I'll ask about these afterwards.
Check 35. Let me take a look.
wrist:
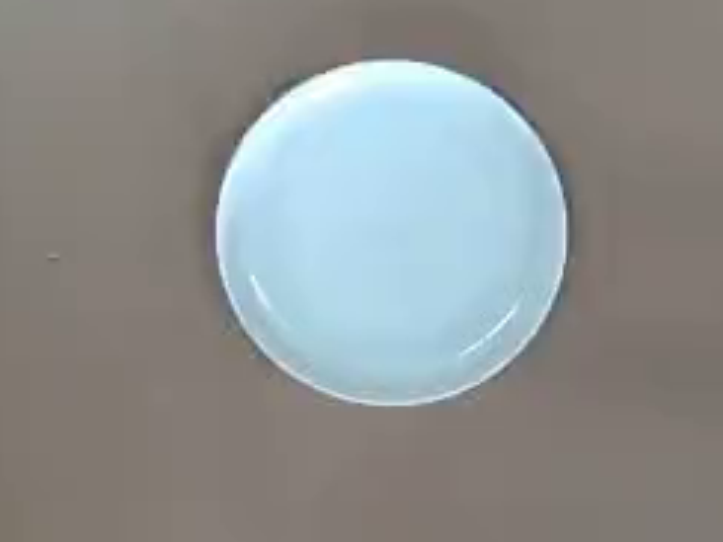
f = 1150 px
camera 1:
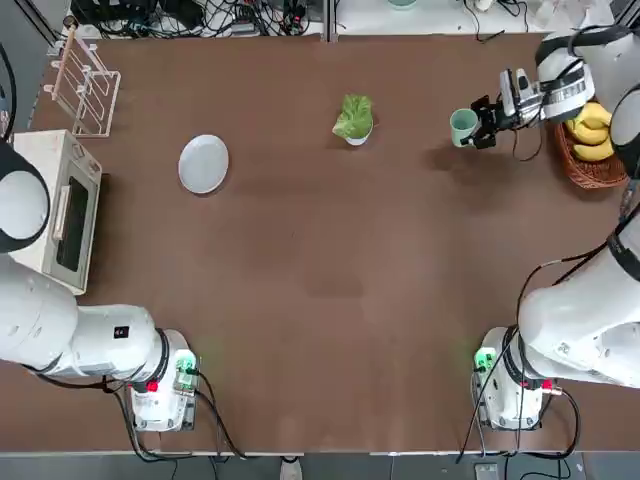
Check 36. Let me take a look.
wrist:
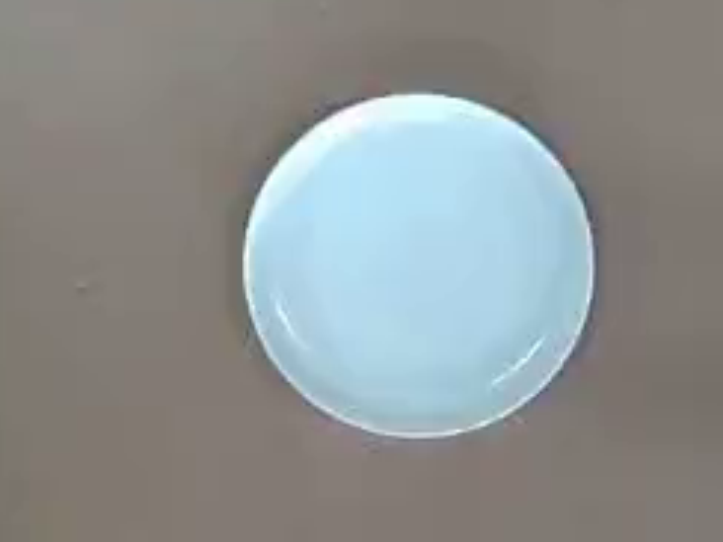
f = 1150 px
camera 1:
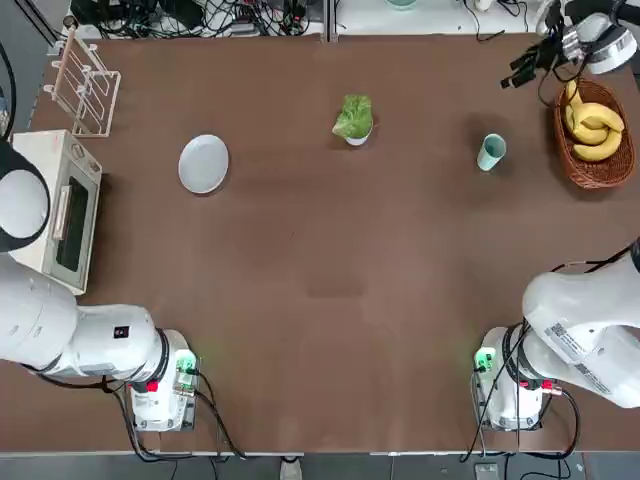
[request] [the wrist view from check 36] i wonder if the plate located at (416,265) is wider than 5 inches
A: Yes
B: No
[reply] A
